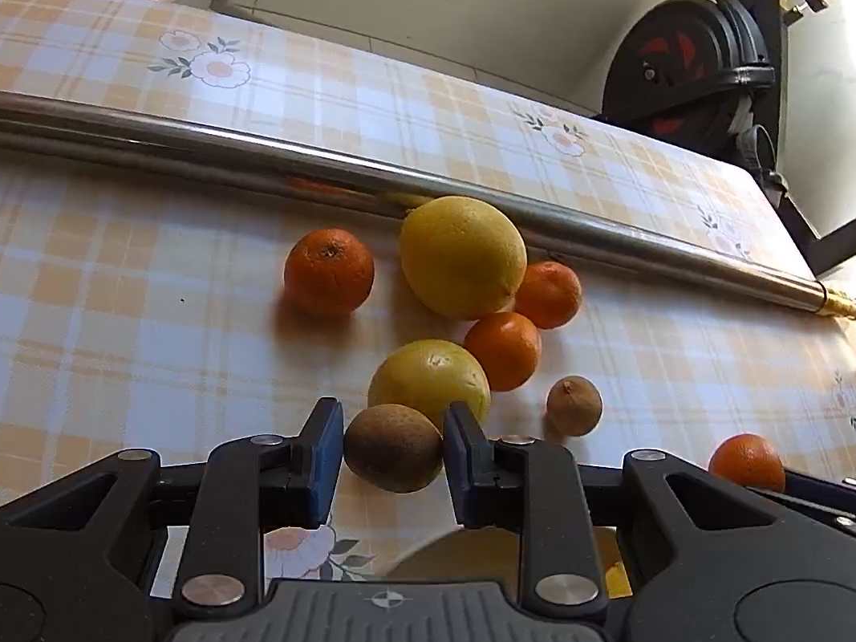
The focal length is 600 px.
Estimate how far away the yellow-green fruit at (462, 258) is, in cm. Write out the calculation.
Physical span ≈ 5.7 cm
Opposite edges: (400, 258), (525, 258)
Apparent span = 525 - 400 = 125 px
Depth = focal length × physical span / apparent span = 600 × 5.7 / 125 = 27.4 cm
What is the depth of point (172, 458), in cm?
20.2
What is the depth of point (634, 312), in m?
0.36
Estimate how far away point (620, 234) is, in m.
0.35
